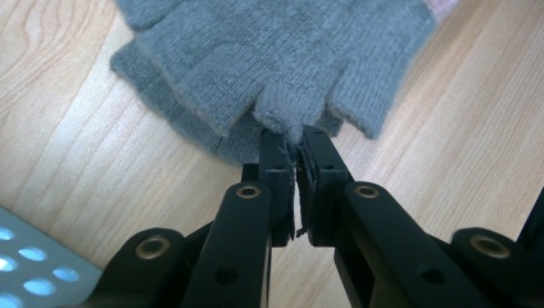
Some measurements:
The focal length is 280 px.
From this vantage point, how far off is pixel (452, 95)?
Approximately 163 millimeters.
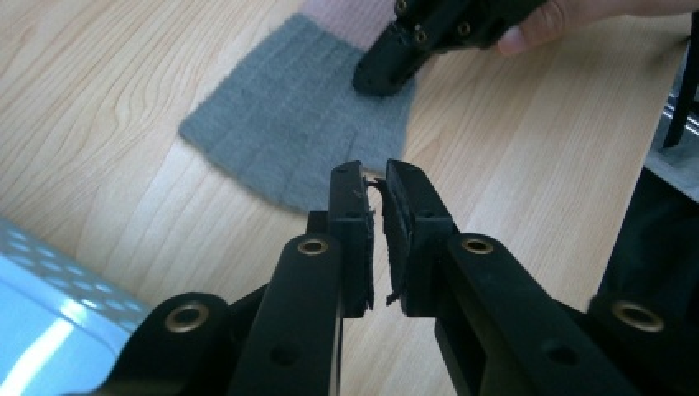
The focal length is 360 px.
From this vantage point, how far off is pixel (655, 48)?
Approximately 252 millimeters.
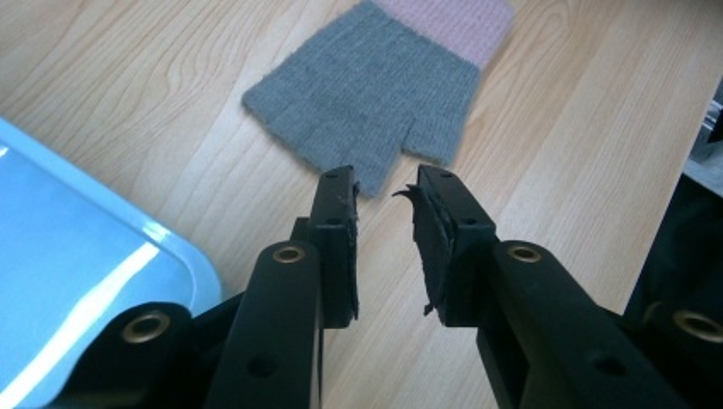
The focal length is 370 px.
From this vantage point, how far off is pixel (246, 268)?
Approximately 180 millimeters.
